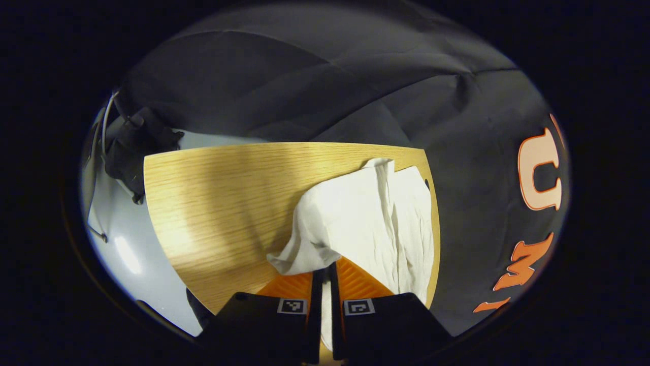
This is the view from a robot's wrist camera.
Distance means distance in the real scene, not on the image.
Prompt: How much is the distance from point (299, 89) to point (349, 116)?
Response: ~24.2 cm

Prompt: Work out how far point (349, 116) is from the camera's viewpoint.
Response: ~58.7 cm

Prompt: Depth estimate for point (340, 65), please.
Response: ~32.6 cm

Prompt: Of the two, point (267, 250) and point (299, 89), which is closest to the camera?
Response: Point (267, 250)

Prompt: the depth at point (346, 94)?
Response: ~47.0 cm

